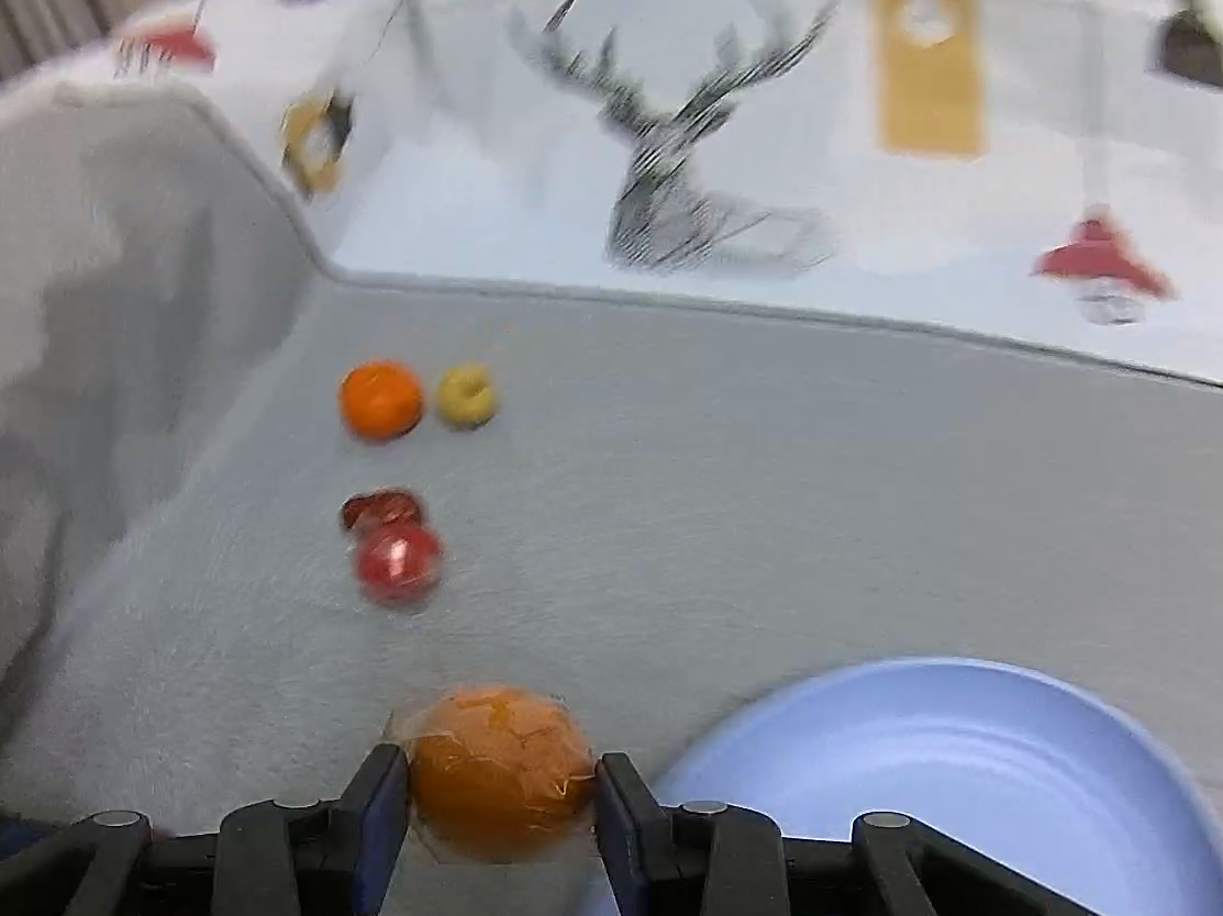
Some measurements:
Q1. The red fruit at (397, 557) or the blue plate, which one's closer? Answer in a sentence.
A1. Of the blue plate and the red fruit at (397, 557), the lower depth value goes to the blue plate.

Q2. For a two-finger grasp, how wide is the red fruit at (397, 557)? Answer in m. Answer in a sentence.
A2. The true width of the red fruit at (397, 557) is 0.032 m.

